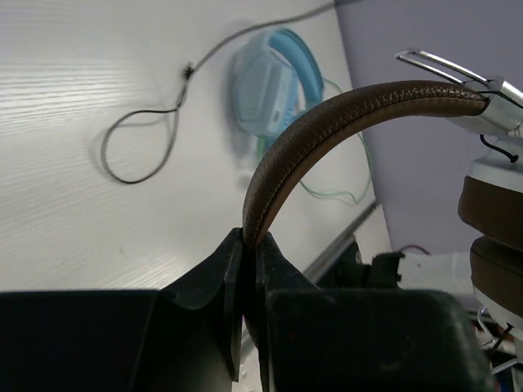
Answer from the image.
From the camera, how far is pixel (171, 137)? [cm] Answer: 39.0
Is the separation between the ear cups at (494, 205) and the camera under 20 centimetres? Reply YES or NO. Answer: YES
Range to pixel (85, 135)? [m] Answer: 0.313
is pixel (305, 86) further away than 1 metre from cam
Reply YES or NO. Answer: NO
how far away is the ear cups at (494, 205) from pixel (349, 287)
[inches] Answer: 19.8
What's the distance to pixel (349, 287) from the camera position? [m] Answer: 0.628
